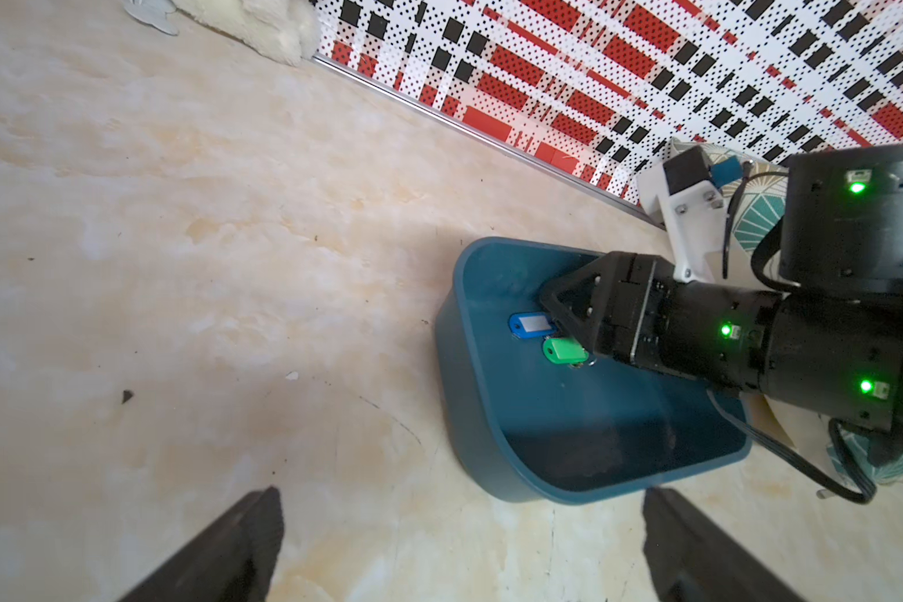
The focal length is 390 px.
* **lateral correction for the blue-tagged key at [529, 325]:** right
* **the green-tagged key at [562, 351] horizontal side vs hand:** right
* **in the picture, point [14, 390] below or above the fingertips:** above
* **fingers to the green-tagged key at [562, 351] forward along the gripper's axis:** 0.210 metres
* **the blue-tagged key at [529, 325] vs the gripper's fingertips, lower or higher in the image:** higher
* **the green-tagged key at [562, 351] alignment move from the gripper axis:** 0.088 metres right / 0.105 metres down
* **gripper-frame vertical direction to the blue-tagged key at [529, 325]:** down
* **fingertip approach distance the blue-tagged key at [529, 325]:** 0.218 metres
